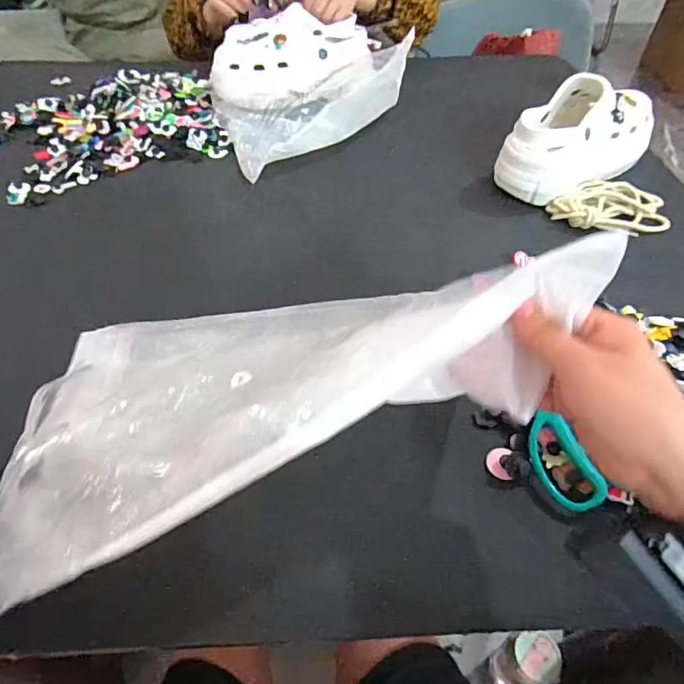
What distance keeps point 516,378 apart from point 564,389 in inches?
1.35

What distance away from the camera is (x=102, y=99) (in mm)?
774

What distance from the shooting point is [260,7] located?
1.025 meters

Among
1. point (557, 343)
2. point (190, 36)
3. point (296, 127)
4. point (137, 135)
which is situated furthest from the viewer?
point (190, 36)

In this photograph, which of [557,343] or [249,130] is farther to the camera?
[249,130]

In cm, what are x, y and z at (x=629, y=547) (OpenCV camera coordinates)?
(14.2, 10.1, 23.9)

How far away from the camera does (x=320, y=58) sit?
0.748 metres

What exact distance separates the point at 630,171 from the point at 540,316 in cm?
52.1

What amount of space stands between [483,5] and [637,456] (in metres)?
1.620

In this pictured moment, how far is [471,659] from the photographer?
96.6 centimetres

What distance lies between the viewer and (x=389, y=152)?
0.708 metres

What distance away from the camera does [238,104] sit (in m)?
0.755

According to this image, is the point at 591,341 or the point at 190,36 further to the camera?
the point at 190,36

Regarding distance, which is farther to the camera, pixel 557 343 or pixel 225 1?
pixel 225 1

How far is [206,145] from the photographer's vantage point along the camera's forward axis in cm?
72.6

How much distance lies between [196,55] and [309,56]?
37.7 centimetres

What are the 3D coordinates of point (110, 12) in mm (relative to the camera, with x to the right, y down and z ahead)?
(-1071, -1525, 2259)

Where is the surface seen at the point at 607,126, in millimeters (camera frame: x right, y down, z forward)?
(331, -268, 608)

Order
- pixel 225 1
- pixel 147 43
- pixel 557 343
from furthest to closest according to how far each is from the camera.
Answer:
pixel 147 43 → pixel 225 1 → pixel 557 343

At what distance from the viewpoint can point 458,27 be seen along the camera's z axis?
4.957 ft

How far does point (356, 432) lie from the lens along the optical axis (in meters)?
0.395

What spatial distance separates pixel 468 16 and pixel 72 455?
5.530ft

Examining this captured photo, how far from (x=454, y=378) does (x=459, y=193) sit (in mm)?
404
